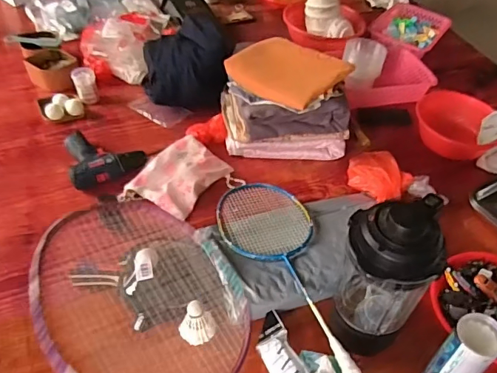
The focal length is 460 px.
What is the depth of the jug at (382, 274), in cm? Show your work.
Endpoints: (401, 199), (371, 355)
True span ≈ 25.9 cm
Span in the image = √((401 − 371)² + (355 − 199)²) = 159 px
Depth = focal length × true span ÷ span in the image = 460 × 25.9 ÷ 159 = 74.9 cm
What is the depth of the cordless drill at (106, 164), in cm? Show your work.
Endpoints: (64, 140), (143, 165)
True span ≈ 19.0 cm
Span in the image = √((143 − 64)² + (165 − 140)²) = 83 px
Depth = focal length × true span ÷ span in the image = 460 × 19.0 ÷ 83 = 105.3 cm
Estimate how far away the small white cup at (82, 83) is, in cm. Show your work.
Endpoints: (79, 67), (92, 104)
True span ≈ 10.4 cm
Span in the image = √((92 − 79)² + (104 − 67)²) = 39 px
Depth = focal length × true span ÷ span in the image = 460 × 10.4 ÷ 39 = 122.7 cm
